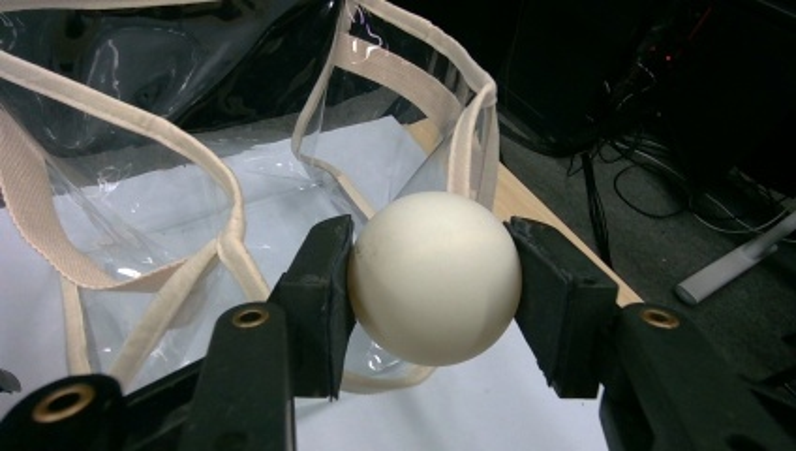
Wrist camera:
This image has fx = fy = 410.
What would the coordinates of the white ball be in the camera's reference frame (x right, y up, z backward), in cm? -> (0.7, -1.1, -8.2)
